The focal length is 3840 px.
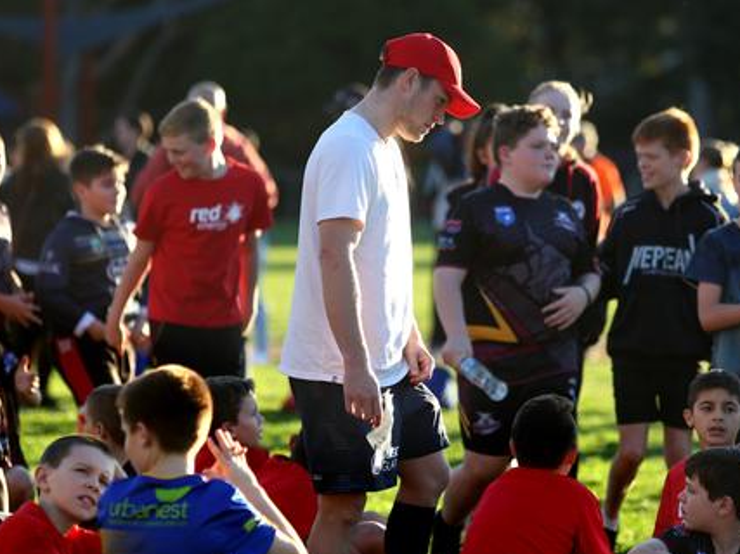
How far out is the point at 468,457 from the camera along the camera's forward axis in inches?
675

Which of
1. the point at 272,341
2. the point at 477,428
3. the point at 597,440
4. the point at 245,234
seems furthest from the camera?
the point at 272,341

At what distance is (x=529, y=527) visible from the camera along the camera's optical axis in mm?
13906

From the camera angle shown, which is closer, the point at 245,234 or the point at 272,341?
the point at 245,234

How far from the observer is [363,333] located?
13204 millimetres

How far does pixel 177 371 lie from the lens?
37.2 ft

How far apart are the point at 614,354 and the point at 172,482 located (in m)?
7.46

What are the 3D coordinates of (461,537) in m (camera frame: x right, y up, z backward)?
(0.44, -1.25, -18.41)

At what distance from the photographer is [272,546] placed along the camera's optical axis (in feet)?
36.5

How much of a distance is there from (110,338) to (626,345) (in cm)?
280

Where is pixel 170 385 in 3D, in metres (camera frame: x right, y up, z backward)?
(-0.58, -0.32, -11.18)

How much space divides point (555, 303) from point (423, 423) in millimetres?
3141

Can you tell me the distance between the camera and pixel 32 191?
2431cm

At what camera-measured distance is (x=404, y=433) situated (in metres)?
14.0

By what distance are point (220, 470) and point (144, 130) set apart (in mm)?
21594

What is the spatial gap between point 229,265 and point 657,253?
2694 millimetres

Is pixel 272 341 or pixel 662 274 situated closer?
pixel 662 274

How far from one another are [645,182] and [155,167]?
22.2 ft

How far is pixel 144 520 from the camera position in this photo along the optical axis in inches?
434

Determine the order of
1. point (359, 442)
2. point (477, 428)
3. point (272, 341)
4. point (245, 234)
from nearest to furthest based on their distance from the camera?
1. point (359, 442)
2. point (477, 428)
3. point (245, 234)
4. point (272, 341)

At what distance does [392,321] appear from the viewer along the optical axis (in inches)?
541

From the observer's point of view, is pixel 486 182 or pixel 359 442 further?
pixel 486 182

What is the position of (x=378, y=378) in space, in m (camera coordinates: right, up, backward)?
(0.03, -0.36, -13.61)
